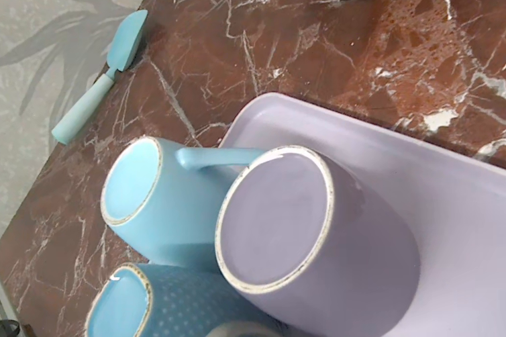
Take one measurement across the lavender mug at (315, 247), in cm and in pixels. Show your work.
Physical size ≈ 11.4 cm
Opposite edges: (229, 190), (407, 308)
Apparent size = √((407 − 229)² + (308 − 190)²) = 214 px
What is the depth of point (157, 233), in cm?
27.4
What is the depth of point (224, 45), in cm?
49.2
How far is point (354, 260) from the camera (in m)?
0.213
